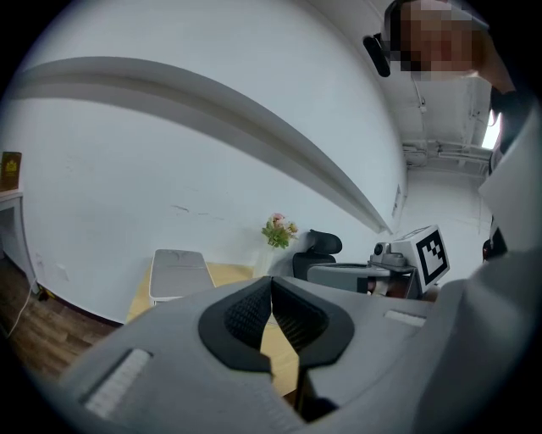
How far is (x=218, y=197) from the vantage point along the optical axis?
589mm

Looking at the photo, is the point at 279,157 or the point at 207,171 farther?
the point at 279,157

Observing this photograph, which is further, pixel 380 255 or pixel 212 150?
pixel 212 150

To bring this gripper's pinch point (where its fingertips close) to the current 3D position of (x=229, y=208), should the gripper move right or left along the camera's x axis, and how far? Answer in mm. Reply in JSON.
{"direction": "left", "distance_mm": 219}

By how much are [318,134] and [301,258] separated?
29.80 inches

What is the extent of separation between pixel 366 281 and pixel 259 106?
63.5cm

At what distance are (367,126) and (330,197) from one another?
2.491 feet

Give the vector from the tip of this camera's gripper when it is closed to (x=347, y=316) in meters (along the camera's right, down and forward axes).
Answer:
(0.028, -0.005, -0.064)

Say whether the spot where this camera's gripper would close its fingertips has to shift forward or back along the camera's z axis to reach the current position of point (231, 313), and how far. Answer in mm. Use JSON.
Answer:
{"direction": "back", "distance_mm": 52}

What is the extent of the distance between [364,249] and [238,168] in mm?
2140

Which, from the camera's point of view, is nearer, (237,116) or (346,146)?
(237,116)

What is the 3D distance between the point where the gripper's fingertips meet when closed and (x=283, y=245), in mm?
487

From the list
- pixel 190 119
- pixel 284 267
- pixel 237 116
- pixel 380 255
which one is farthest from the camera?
pixel 284 267

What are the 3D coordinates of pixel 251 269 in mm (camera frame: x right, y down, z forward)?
(-124, 324, 732)

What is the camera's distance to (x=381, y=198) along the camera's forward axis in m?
1.253

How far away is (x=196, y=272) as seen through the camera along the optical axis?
40.9cm

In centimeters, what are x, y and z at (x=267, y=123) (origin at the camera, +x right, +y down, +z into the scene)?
(-2.2, -45.1, 54.5)

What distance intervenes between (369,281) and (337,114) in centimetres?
94.0

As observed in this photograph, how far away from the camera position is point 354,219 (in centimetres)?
131.7

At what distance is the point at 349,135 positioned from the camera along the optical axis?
0.726 meters

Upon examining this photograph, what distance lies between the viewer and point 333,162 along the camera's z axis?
694mm

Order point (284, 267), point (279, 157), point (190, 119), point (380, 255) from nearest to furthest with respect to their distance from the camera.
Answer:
point (380, 255) < point (190, 119) < point (279, 157) < point (284, 267)

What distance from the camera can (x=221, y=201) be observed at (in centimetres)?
60.1

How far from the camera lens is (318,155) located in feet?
2.264

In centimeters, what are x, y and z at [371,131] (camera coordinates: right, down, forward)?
(94.9, -79.9, 90.2)

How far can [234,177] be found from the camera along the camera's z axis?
1.985 feet

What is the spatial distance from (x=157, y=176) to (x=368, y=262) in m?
0.747
